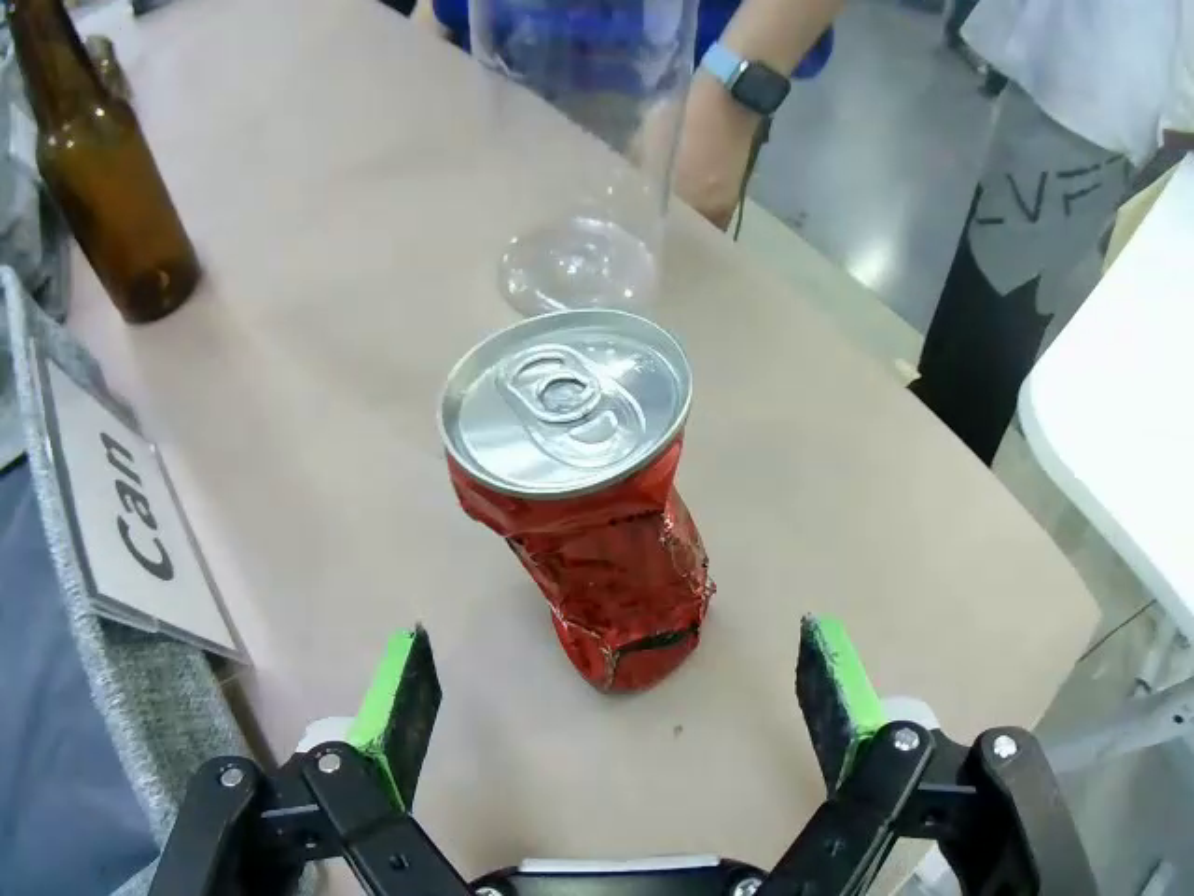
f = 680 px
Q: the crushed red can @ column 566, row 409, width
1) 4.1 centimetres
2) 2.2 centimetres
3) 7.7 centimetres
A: 1
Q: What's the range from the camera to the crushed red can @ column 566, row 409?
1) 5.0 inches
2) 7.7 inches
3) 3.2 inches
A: 1
